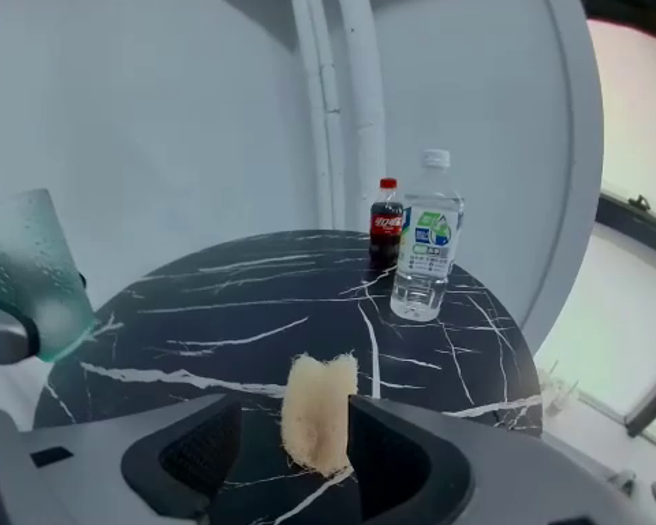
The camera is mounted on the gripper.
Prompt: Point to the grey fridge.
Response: I can't answer that: there isn't a grey fridge in the photo.

Prompt: In three-dimensional space, how far apart are point (432, 298) and point (283, 250)? Tell me briefly.
Response: Somewhere around 370 mm.

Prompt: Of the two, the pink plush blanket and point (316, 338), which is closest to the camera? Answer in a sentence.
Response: I can't find the pink plush blanket in this picture.

Prompt: Tell me the distance from the viewpoint to point (371, 111). Tell me briefly.
Response: About 540 mm.

Prompt: Where in the image can you see the cola bottle?
Response: (387, 223)

Prompt: Find a sponge. Give the pixel, then the depth in millimeters.
Response: (319, 413), 124 mm

